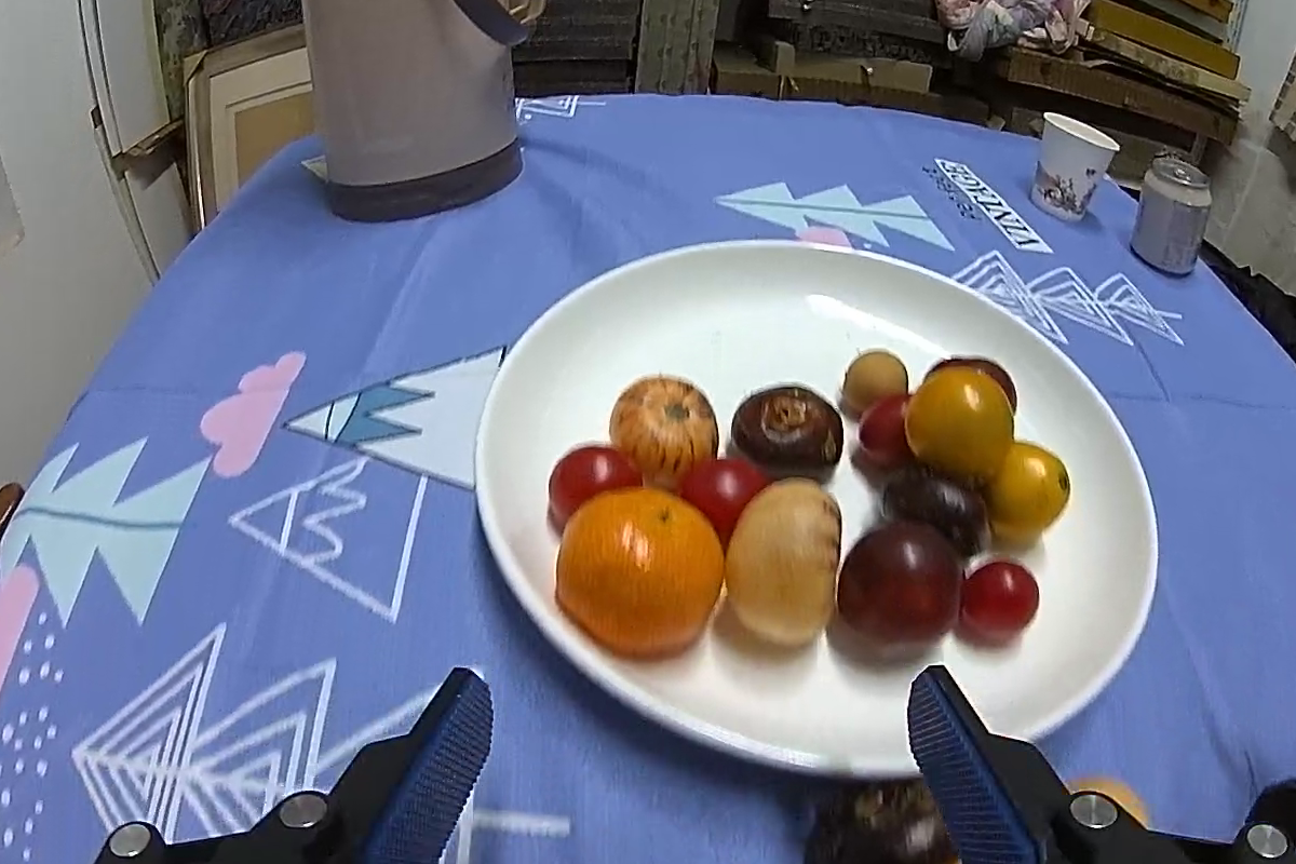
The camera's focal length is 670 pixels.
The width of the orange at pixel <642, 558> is 0.046m.
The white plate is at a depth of 0.312m.
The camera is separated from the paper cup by 0.439m.
